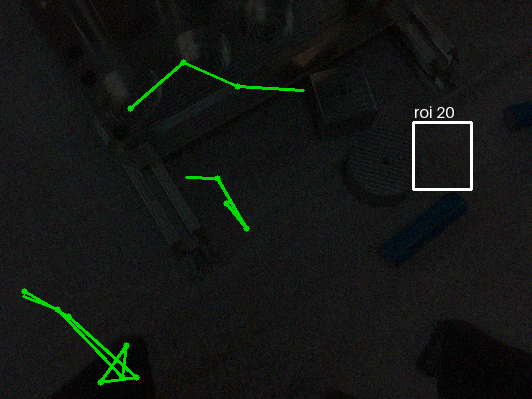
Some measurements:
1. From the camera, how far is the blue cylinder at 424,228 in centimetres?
34.2 cm
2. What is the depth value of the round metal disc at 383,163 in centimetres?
34.3 cm
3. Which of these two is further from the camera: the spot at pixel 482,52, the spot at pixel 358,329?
the spot at pixel 482,52
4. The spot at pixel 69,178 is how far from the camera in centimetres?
37.5 cm
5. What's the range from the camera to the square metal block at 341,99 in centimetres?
35.5 cm
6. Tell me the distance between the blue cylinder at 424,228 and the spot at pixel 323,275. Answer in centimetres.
7.5 cm
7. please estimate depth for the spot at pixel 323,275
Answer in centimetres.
34.9 cm
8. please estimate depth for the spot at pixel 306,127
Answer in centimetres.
38.1 cm
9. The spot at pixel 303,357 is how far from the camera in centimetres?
33.4 cm
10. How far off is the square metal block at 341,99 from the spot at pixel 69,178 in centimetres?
20.6 cm
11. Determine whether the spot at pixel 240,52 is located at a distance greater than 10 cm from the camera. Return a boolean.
true
